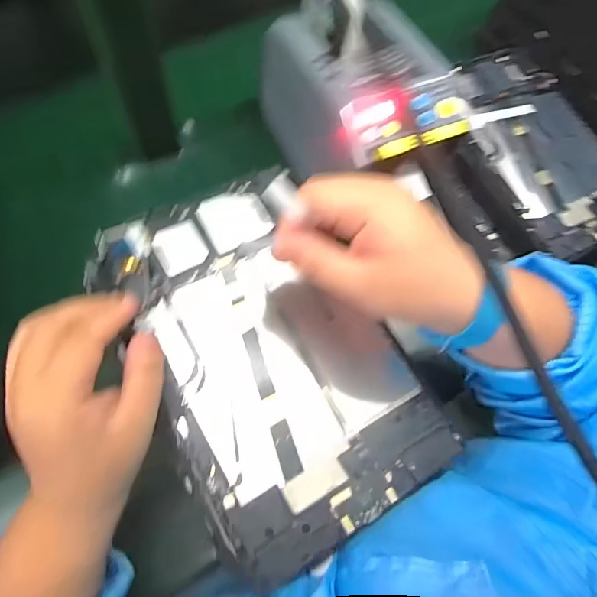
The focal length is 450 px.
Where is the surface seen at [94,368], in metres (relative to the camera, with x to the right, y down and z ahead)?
(-0.106, 0.036, 0.233)

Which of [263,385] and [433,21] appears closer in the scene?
[263,385]

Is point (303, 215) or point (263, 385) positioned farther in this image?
point (263, 385)

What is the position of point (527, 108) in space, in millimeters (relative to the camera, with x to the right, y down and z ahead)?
(242, -202, 476)

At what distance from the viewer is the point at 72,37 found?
0.89 m

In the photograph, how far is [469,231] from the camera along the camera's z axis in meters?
0.44

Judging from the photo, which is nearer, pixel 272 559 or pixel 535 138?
pixel 272 559

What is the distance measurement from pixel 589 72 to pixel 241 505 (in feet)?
1.79

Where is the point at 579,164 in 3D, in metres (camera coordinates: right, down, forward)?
(0.280, -0.134, 0.450)

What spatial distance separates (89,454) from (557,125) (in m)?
0.52

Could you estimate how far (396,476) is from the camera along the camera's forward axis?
26.7 cm

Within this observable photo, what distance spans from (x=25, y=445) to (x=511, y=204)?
16.69 inches

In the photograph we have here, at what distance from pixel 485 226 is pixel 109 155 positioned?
762mm

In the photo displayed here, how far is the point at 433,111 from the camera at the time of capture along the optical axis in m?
0.35

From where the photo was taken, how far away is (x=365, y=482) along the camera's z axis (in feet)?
0.86

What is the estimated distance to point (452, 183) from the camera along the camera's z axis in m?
0.45

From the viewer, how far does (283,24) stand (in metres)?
0.38

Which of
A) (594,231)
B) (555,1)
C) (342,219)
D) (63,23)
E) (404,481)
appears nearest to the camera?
(342,219)

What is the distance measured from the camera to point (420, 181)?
1.209 feet

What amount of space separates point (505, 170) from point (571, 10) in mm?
203

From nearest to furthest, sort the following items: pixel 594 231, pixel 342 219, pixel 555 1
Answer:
pixel 342 219, pixel 594 231, pixel 555 1

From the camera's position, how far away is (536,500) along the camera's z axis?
0.25 m

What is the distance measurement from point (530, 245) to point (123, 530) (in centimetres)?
42.1
